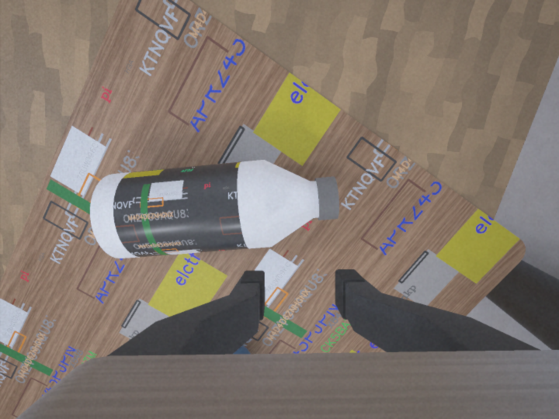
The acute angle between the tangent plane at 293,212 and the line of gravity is 59 degrees.
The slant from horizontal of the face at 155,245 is 30 degrees.
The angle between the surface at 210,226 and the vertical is 81 degrees.
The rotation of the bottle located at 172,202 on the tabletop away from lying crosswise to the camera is 5 degrees.
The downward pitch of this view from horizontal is 75 degrees.
